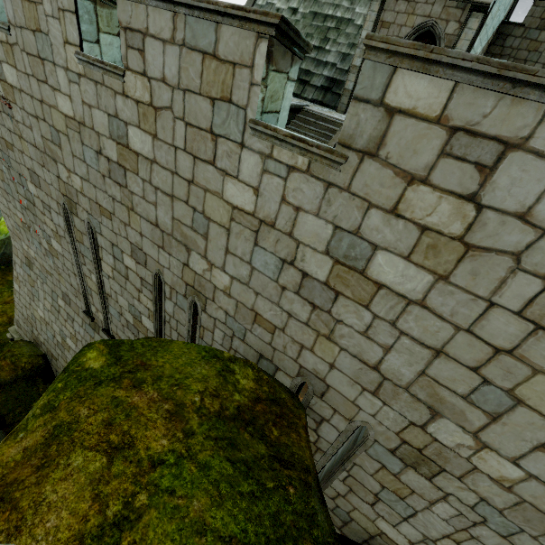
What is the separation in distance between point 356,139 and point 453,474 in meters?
3.83

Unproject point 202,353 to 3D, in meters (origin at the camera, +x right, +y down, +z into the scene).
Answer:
(-0.90, 1.04, 3.68)

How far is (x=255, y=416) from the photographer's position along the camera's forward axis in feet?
11.1

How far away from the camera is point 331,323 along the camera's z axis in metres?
3.49

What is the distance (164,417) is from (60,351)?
1052 centimetres

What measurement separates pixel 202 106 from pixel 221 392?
3300 millimetres

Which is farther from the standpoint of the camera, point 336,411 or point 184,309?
point 184,309

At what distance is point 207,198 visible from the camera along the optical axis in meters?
3.86

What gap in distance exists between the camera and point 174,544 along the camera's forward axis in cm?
196

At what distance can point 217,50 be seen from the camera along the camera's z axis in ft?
9.72

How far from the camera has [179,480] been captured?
2241 mm

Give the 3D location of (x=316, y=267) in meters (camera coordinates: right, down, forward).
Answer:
(0.50, -0.05, 3.31)

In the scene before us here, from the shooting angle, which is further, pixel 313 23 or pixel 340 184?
pixel 313 23

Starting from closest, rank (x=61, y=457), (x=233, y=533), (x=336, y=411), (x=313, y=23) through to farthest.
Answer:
(x=233, y=533) → (x=61, y=457) → (x=336, y=411) → (x=313, y=23)

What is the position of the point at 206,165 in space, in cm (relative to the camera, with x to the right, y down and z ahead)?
(-83, -134, 365)

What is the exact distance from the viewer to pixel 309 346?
387cm

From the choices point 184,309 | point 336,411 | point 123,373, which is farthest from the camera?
point 184,309

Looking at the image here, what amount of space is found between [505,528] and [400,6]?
16.0 metres

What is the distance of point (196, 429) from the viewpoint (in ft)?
8.73

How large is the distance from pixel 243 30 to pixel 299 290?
2.69 metres

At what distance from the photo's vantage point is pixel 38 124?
5728mm

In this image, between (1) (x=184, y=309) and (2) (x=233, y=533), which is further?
(1) (x=184, y=309)

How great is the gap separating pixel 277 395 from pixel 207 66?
399 centimetres
